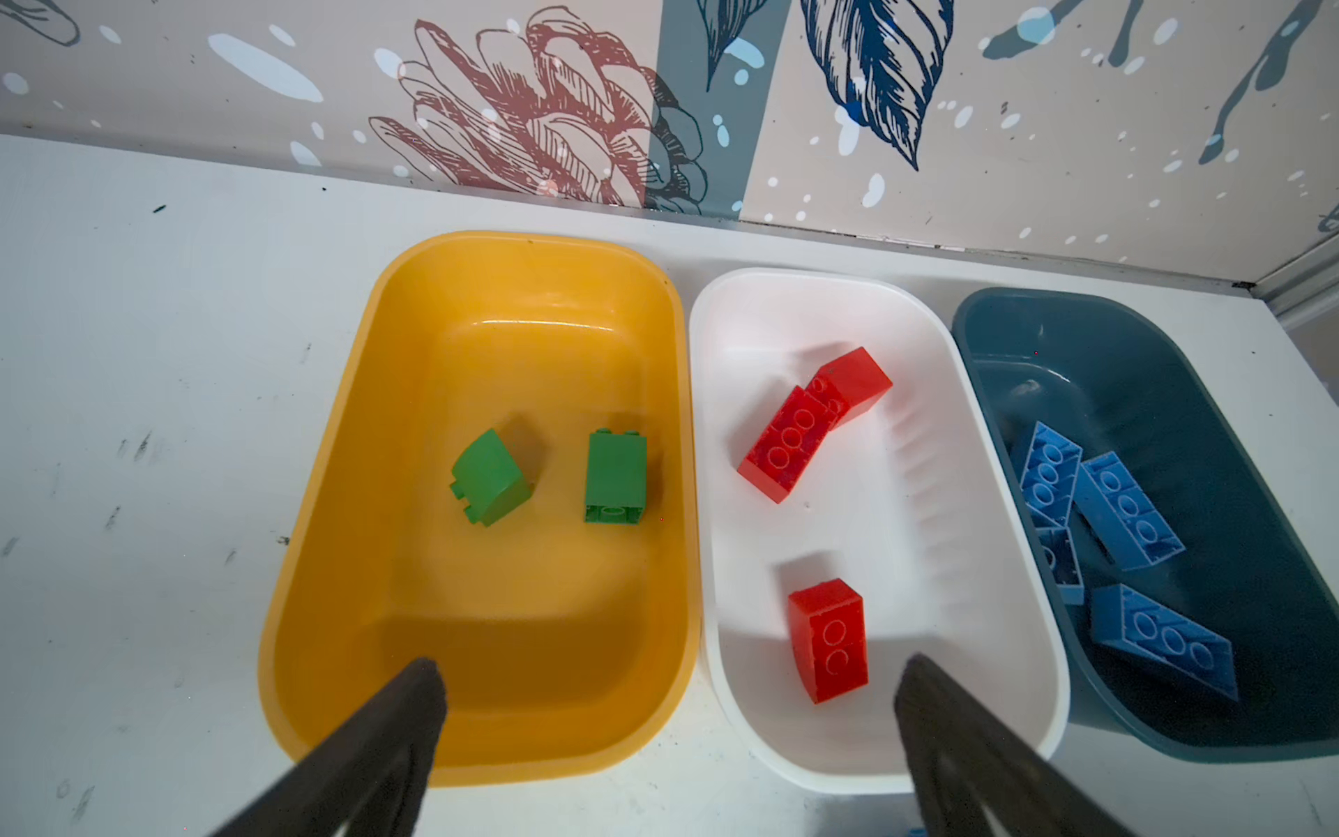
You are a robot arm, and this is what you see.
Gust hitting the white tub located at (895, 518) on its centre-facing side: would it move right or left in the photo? right
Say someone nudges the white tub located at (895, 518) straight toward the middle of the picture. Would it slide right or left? left
